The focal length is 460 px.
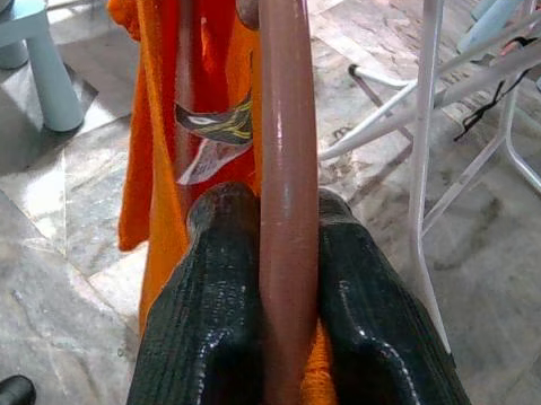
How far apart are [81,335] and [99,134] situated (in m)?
0.452

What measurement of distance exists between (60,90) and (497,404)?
3.344 feet

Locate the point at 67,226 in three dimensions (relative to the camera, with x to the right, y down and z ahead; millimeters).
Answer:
(-395, 47, 863)

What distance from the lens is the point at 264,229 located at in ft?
0.211

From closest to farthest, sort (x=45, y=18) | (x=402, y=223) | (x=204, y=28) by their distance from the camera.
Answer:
(x=204, y=28)
(x=45, y=18)
(x=402, y=223)

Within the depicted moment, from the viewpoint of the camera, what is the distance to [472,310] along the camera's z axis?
938mm

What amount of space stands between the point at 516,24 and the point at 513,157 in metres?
0.326

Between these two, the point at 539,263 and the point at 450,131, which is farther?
the point at 450,131

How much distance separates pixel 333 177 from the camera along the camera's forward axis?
3.492 feet

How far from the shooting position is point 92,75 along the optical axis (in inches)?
43.09

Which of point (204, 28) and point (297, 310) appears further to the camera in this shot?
point (204, 28)

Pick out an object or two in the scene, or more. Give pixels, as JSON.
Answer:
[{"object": "pink hanger", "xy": [287, 155]}]

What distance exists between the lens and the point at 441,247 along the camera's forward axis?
1.006 metres

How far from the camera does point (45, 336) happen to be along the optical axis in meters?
0.748

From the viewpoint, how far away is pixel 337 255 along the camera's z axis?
0.066 meters

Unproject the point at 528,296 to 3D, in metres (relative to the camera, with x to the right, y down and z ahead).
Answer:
(0.527, 0.193, 0.986)

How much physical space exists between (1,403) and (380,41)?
1.334 metres

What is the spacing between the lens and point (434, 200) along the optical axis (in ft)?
3.577
